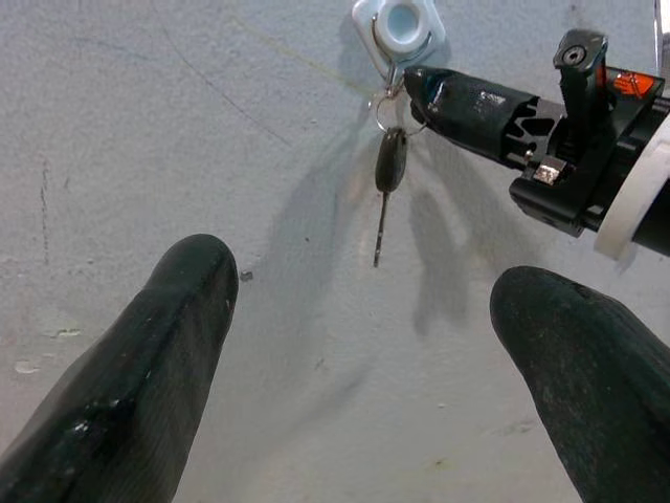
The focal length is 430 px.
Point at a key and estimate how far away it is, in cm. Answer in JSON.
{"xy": [392, 159], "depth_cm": 24.1}
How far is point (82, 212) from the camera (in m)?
0.23
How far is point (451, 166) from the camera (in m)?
0.27
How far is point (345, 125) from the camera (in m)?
0.24
